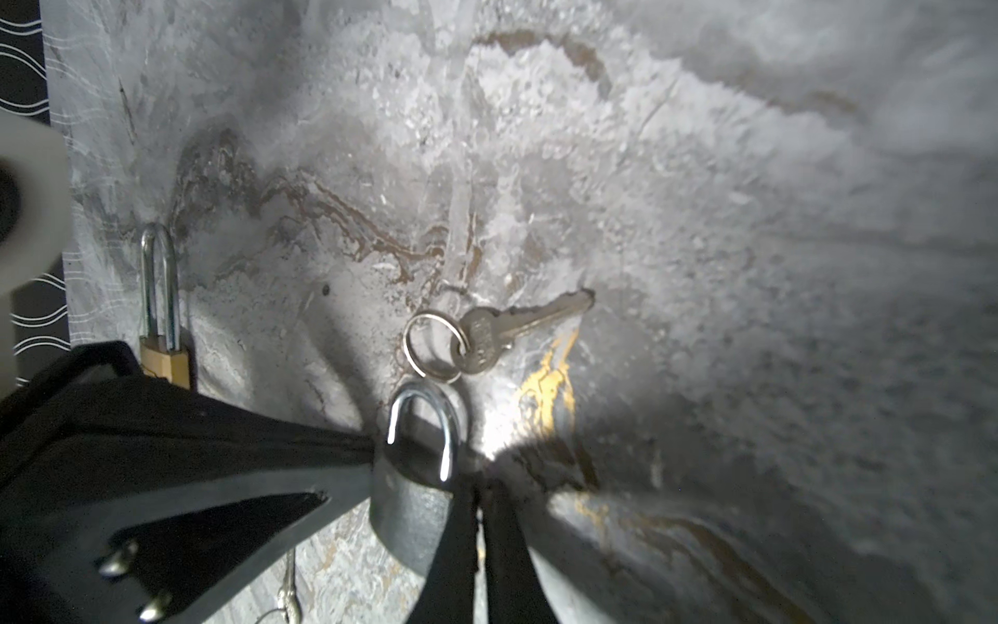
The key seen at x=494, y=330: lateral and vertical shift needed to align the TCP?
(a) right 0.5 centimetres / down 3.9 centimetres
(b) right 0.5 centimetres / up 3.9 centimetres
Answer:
b
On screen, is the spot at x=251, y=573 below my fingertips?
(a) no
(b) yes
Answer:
b
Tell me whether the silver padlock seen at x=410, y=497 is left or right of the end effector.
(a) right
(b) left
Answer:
b
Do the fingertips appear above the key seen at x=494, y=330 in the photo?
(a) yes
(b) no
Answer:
b
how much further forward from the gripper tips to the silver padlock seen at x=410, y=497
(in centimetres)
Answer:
0.5 centimetres.
